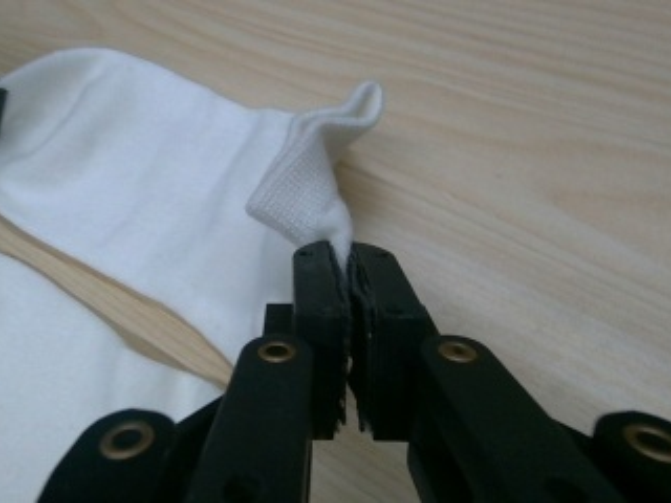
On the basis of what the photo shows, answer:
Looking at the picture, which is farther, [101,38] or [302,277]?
[101,38]

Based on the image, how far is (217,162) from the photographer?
16.1cm

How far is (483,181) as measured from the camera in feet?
0.497

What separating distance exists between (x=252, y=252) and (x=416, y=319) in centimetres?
6.9

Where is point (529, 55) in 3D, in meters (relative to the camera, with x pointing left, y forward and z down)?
(-0.071, 0.174, -0.073)

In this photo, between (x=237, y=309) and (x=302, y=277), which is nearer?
(x=302, y=277)

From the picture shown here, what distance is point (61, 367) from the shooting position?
13.1cm

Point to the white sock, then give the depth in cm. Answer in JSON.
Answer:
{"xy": [139, 221], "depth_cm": 15.2}

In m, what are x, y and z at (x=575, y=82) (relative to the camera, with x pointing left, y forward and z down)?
(-0.084, 0.166, -0.059)

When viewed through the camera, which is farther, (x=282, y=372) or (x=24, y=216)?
(x=24, y=216)

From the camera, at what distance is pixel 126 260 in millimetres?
147

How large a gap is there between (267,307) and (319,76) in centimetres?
12.2

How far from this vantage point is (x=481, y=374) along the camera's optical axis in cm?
6.7

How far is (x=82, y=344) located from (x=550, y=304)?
0.138m

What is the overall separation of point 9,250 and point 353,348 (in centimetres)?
14.0

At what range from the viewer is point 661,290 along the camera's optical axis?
13.2 centimetres

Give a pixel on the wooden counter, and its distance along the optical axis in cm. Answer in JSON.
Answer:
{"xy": [569, 158], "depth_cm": 15.3}

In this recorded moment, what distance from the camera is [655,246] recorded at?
13.7cm

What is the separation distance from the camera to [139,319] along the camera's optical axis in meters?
0.139
